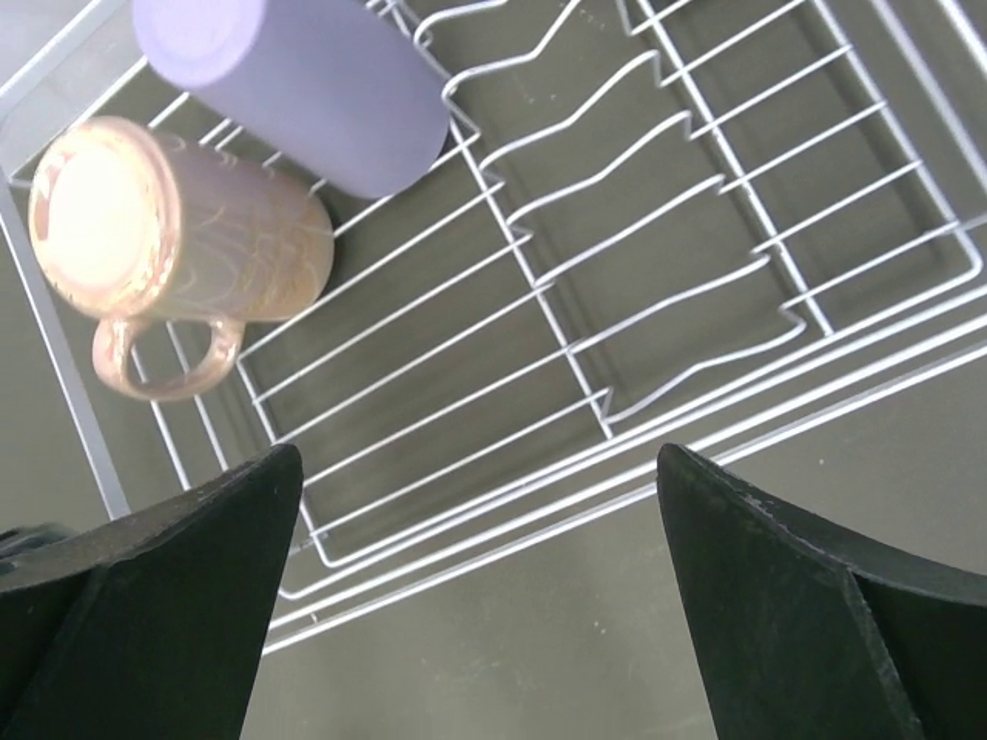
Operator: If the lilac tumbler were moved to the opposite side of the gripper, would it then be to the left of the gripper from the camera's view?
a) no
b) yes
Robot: a
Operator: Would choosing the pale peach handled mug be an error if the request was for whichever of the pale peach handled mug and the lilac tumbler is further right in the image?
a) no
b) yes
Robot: b
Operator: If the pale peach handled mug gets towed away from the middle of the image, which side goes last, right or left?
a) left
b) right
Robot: b
